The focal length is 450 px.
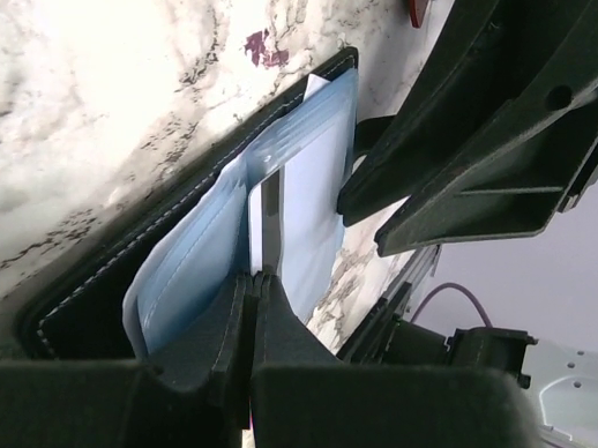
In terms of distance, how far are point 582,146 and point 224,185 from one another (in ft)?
0.46

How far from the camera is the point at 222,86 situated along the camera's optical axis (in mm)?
118

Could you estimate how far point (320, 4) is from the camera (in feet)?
0.50

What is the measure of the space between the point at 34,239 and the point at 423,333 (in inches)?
17.76

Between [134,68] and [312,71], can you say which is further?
[312,71]

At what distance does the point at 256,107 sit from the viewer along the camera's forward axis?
0.14m

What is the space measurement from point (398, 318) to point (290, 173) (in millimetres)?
388

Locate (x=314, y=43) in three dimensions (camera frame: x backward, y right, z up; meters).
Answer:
(-0.157, 0.005, 0.062)

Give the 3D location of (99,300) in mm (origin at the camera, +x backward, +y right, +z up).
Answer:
(-91, -41, -16)

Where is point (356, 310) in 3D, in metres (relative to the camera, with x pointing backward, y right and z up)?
(-0.361, 0.045, -0.068)

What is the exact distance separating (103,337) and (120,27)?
6.3cm

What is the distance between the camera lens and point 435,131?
0.630 feet

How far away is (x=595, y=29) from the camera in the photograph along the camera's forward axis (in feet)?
0.49

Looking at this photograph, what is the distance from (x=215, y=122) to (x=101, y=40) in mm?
42

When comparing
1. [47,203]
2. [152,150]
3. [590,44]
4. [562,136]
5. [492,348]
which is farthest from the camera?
[492,348]

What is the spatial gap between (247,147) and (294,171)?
21mm

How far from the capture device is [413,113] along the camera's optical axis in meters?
0.18

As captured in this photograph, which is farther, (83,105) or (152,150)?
(152,150)

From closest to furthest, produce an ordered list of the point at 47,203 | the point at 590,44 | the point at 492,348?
1. the point at 47,203
2. the point at 590,44
3. the point at 492,348

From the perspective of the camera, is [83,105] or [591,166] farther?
[591,166]

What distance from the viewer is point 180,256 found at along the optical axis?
10.7 centimetres

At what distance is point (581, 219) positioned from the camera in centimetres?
65.8

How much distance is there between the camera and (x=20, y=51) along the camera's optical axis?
68 millimetres
